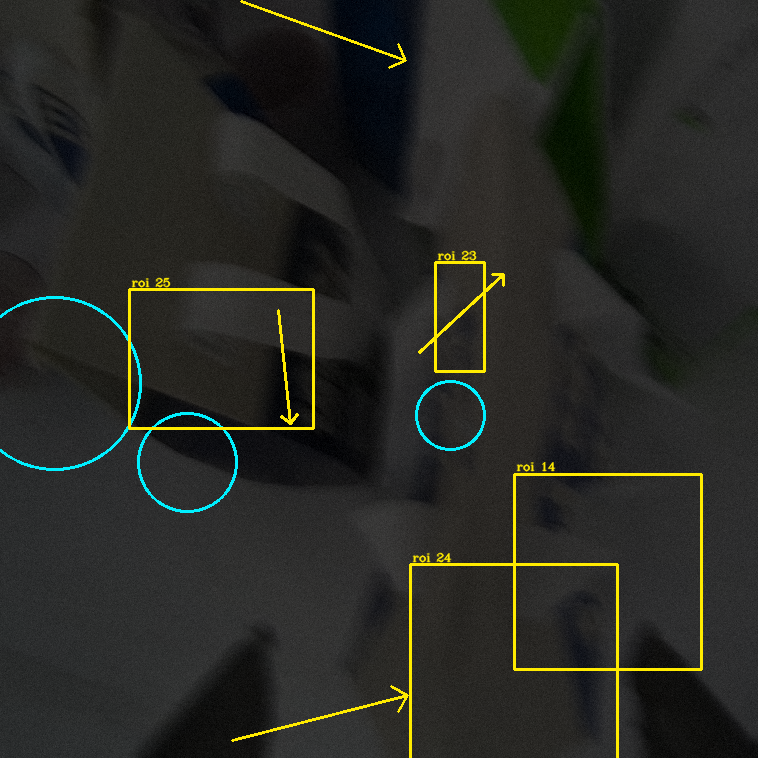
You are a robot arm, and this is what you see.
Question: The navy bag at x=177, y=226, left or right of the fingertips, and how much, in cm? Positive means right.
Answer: -10.5

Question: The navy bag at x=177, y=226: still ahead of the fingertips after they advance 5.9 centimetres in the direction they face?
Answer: yes

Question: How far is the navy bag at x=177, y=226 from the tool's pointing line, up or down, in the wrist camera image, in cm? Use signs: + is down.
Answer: -4.5

